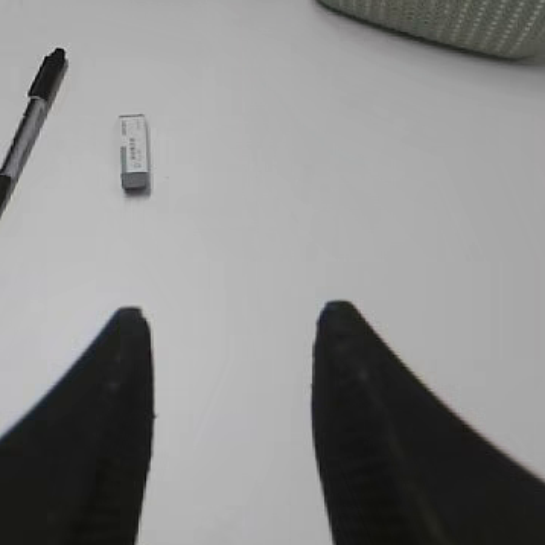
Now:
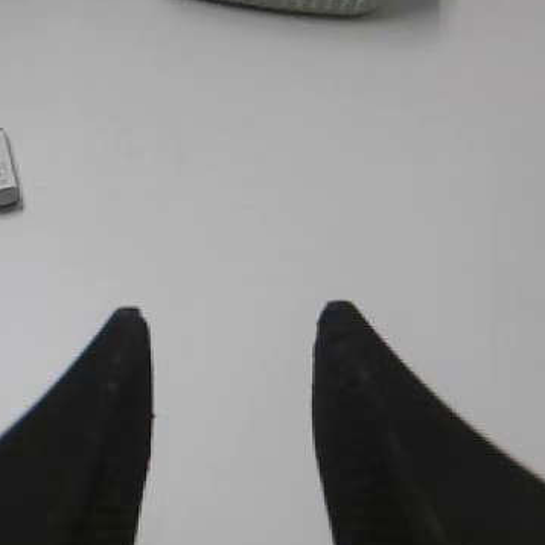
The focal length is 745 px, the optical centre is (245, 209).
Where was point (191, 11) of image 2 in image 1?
[341, 29]
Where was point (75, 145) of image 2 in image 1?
[208, 142]
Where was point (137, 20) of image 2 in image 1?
[288, 30]
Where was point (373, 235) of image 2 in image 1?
[492, 286]
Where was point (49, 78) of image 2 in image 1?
[194, 73]
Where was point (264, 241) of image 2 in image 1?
[377, 270]
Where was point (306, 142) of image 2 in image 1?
[437, 178]
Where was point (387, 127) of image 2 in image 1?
[524, 178]
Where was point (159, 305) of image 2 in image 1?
[263, 313]
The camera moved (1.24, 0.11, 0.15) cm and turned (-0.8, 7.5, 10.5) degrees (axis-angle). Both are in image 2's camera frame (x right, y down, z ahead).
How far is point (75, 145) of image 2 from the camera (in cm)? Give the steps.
Same point in image 1: (208, 142)
Lens distortion: small
Corrected for the turn = (208, 142) rotated by (0.8, -7.5, -10.5) degrees = (97, 147)
Parallax in x = 97 - 75 = 22 px
Pixels from centre = 97 - 245 = -148 px
Depth = (focal length * move right - pixels from centre * move ahead) / parallax = (745 * 1.24 - (-148) * 0.15) / 22 = (923.8 - (-22.2)) / 22 = 946 / 22 = 43.0 cm
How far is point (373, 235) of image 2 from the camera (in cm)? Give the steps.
Same point in image 1: (492, 286)
Lens distortion: small
Corrected for the turn = (492, 286) rotated by (0.8, -7.5, -10.5) degrees = (396, 237)
Parallax in x = 396 - 373 = 23 px
Pixels from centre = 396 - 245 = 151 px
Depth = (focal length * move right - pixels from centre * move ahead) / parallax = (745 * 1.24 - 151 * 0.15) / 23 = (923.8 - 22.65) / 23 = 901.15 / 23 = 39.2 cm
